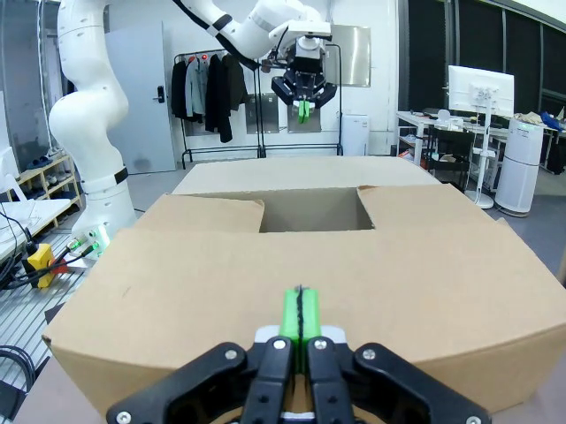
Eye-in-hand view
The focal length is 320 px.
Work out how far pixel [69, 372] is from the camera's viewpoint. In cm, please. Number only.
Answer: 14.6
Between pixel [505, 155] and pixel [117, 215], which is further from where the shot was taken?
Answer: pixel [505, 155]
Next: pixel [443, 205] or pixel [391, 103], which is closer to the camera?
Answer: pixel [443, 205]
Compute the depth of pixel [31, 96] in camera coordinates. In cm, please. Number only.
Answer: 235.1
